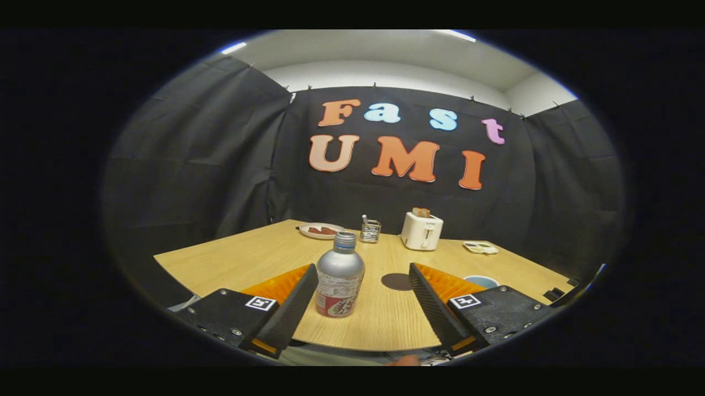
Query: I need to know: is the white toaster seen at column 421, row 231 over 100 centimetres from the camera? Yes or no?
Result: No
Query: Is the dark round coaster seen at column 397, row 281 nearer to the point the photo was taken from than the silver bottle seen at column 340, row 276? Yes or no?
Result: No
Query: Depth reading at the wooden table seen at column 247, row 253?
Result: 42.8 centimetres
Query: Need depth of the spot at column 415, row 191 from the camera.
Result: 91.4 centimetres
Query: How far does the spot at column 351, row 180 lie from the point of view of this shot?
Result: 100.2 centimetres
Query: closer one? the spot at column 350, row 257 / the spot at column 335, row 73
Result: The spot at column 350, row 257
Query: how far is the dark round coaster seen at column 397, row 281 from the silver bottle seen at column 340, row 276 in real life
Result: 24.2 centimetres
